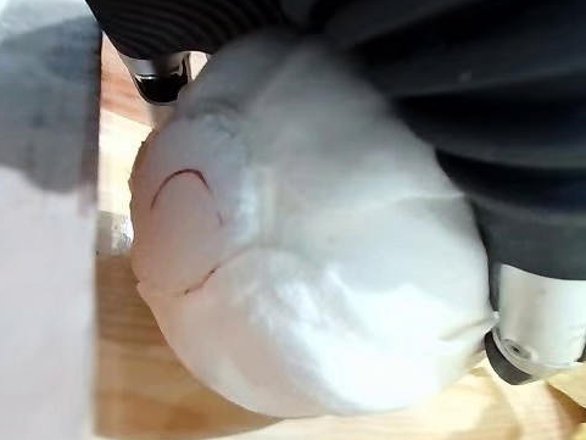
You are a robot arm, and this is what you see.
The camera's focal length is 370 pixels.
Give your best guess for how wide the napa cabbage is. (Unit: cm) Answer in a sentence.
Answer: Width-wise, the napa cabbage comes in at 8.3 centimetres.
Camera distance of the napa cabbage in cm? Answer in a sentence.
Answer: Looking through the camera, the napa cabbage is about 6.8 centimetres away.
